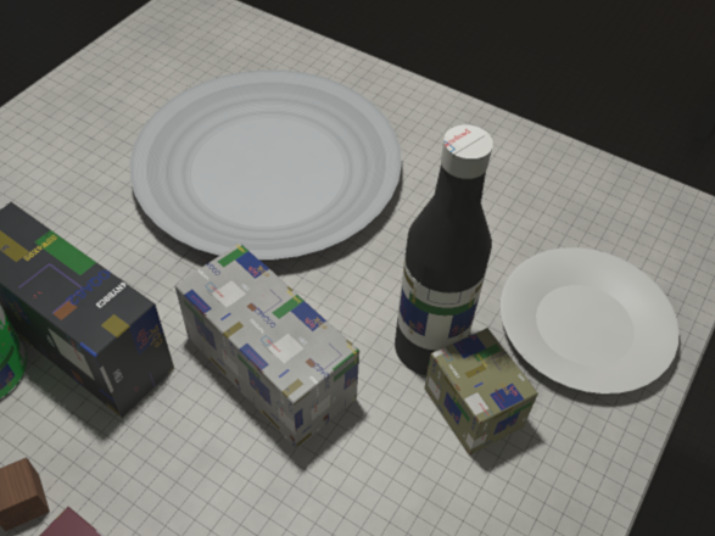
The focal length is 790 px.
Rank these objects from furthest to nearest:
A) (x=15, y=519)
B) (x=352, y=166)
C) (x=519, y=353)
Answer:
(x=352, y=166) > (x=519, y=353) > (x=15, y=519)

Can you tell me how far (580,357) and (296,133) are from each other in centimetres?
36.5

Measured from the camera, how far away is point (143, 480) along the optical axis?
1.908ft

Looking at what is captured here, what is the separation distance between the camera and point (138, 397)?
61.6 cm

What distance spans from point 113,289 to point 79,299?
2.5 cm

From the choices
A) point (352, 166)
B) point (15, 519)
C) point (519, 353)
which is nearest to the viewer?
point (15, 519)

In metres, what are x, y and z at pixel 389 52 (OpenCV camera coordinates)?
(0.097, -0.657, 2.404)

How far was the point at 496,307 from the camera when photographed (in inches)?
27.12

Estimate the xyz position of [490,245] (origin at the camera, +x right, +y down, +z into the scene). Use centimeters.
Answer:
(9.2, -1.6, 54.6)

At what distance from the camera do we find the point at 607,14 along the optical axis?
256.5 centimetres

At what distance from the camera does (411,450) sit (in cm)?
60.3

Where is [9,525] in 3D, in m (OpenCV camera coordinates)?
(-0.245, 0.181, 0.551)

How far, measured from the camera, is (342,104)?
824 millimetres

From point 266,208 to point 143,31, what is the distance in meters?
0.325

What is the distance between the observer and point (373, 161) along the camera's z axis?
2.550 ft

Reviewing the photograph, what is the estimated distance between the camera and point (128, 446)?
1.962 feet

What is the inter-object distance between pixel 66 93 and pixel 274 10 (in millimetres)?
1794

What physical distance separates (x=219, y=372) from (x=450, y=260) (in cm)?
22.6

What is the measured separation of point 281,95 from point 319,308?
0.891 ft

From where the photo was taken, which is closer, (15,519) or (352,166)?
(15,519)

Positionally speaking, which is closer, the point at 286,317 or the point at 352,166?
the point at 286,317

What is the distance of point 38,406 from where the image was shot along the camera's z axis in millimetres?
617
